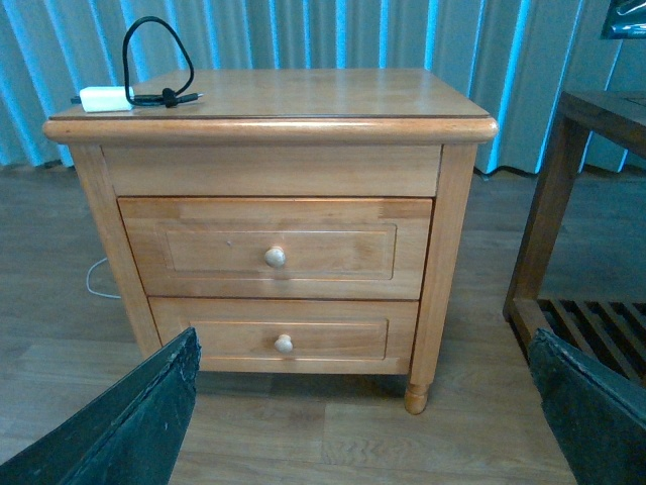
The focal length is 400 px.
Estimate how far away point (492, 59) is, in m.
1.435
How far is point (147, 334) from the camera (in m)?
0.587
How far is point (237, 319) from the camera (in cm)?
56.6
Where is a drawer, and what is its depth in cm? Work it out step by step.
Location: (344, 248)
Opposite edges: (131, 248), (425, 249)
Size in pixels = √((425 - 131)² + (249 - 248)²) = 294 px
Physical size ≈ 36.7 cm
Distance from the camera = focal length × physical size / size in pixels = 400 × 36.7 / 294 = 49.9 cm
